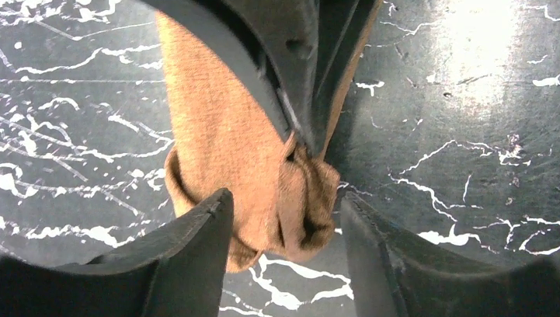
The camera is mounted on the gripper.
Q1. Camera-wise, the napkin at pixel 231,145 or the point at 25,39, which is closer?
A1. The napkin at pixel 231,145

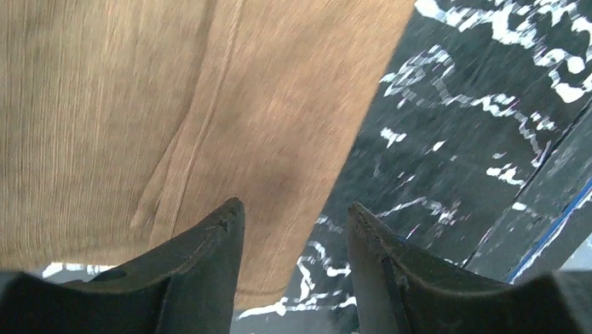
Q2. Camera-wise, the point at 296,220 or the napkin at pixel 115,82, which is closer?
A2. The napkin at pixel 115,82

